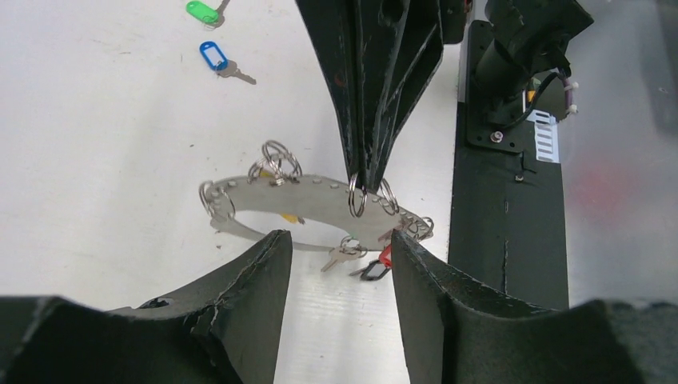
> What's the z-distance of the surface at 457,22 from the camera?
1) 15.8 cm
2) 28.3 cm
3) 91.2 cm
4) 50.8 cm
1)
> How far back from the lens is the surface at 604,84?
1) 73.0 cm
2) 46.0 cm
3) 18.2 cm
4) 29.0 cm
2)
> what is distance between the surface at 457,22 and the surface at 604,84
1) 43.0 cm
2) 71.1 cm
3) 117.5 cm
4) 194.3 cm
1)
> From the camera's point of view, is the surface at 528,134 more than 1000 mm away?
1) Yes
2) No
2)
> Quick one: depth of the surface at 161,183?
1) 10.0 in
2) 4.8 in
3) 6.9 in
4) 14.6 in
4)
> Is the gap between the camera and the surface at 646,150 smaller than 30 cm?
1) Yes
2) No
2)
